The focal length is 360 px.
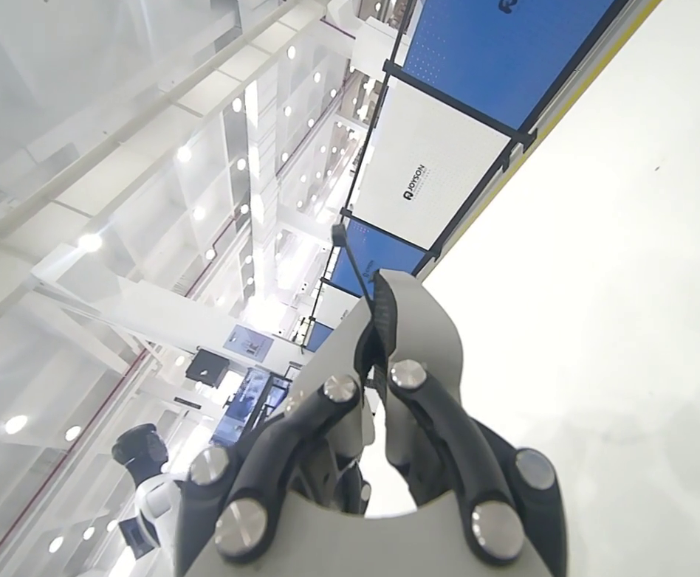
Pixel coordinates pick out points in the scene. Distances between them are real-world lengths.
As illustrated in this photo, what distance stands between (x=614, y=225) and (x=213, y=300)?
7.602 m

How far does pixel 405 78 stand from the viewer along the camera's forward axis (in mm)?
2129

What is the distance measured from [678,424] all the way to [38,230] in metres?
6.104

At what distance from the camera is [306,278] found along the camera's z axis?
729.9cm

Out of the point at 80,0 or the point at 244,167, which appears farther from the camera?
the point at 244,167

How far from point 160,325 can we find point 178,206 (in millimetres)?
2317

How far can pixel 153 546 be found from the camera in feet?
4.675

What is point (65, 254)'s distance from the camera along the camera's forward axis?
455.5 cm

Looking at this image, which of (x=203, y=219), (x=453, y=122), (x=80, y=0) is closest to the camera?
(x=453, y=122)

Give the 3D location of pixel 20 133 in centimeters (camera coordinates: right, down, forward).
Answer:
(-402.6, -190.7, 454.2)

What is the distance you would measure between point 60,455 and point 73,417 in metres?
0.657

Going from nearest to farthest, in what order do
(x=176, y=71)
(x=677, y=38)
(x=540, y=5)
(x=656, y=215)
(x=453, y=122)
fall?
(x=656, y=215) → (x=677, y=38) → (x=540, y=5) → (x=453, y=122) → (x=176, y=71)

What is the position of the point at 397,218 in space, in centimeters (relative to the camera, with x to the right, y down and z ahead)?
(47.2, -63.2, 301.3)

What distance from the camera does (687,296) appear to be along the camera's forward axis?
0.497ft

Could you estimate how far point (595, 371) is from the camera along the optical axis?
0.611 feet

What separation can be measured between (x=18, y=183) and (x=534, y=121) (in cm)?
605.9

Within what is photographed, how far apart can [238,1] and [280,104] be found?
1699 millimetres

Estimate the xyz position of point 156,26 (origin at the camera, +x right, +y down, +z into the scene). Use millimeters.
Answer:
(-2810, -3864, 5332)

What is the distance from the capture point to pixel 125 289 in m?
5.298

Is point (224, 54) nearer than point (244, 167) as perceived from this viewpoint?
Yes

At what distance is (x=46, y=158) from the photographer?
4.883 metres

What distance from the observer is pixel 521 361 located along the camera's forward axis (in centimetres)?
26.2
